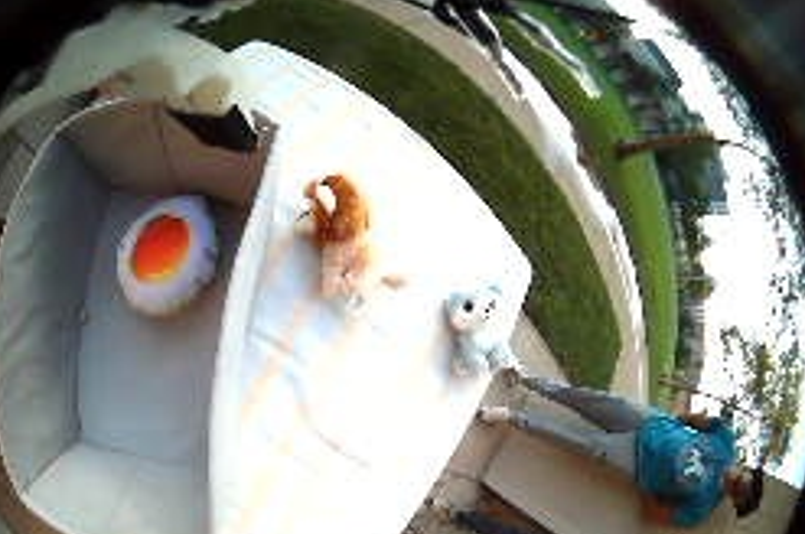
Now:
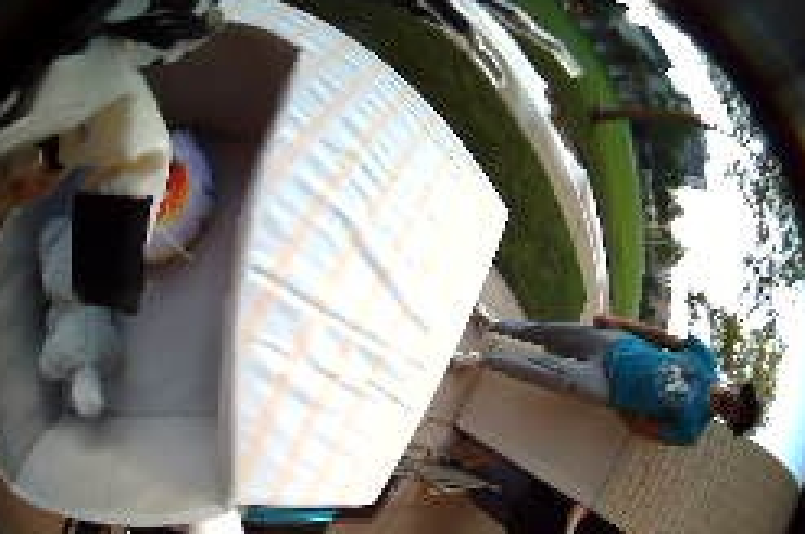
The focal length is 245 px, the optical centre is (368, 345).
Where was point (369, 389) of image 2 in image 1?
[373, 459]
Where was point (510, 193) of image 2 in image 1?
[539, 242]
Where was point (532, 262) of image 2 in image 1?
[565, 311]
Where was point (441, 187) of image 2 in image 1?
[458, 248]
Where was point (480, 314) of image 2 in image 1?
[510, 366]
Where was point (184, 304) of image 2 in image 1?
[189, 367]
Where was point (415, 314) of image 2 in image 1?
[427, 383]
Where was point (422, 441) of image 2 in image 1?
[443, 497]
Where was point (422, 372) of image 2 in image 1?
[433, 443]
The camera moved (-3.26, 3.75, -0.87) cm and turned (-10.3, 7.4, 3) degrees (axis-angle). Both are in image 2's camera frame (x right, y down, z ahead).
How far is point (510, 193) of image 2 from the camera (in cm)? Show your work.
In image 1: (539, 242)
Lens distortion: too large to triangulate
Depth ≈ 150.4 cm
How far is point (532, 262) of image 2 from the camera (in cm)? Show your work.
In image 1: (565, 311)
Lens distortion: too large to triangulate
Depth ≈ 184.2 cm
